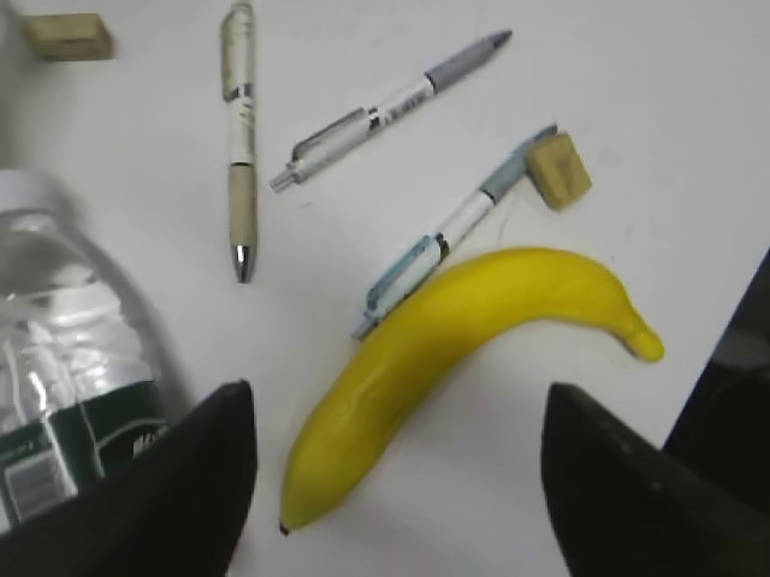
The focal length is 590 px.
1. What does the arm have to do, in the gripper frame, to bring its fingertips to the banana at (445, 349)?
2.2 centimeters to the right / 4.8 centimeters down / 11.7 centimeters forward
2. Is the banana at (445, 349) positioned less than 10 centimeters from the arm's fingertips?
no
